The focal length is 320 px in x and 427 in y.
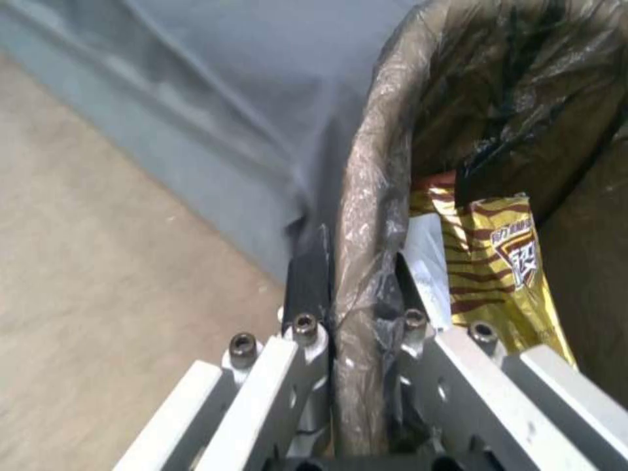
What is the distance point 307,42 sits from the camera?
0.369 meters

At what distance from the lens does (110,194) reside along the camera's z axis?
22.83 inches

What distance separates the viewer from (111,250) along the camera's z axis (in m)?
0.505

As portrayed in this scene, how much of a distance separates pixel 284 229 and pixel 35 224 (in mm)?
437

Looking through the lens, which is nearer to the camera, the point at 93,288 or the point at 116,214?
the point at 93,288

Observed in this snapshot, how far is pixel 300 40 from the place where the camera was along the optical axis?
37.2cm

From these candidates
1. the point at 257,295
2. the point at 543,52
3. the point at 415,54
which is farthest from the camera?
the point at 257,295

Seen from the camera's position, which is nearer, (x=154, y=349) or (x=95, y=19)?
(x=154, y=349)

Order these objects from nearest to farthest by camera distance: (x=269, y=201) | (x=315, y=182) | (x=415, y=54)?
(x=415, y=54), (x=315, y=182), (x=269, y=201)

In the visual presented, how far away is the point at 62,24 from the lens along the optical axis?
611mm

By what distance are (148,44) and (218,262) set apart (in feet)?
0.859

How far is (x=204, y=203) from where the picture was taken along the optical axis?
1.925ft

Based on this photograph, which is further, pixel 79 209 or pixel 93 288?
pixel 79 209

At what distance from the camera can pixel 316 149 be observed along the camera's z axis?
0.343m

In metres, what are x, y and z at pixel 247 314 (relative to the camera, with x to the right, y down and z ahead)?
(-0.103, 0.092, 0.506)

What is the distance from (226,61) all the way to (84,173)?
42.0 centimetres

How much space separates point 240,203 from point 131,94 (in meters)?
0.265

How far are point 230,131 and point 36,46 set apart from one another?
0.703 m

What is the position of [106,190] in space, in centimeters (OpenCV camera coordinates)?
(-38.4, -6.6, 58.7)

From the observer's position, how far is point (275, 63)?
0.354m

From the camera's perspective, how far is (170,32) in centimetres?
39.9

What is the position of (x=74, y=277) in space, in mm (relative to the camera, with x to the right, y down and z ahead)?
(-356, 44, 469)

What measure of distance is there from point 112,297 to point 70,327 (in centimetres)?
5.6
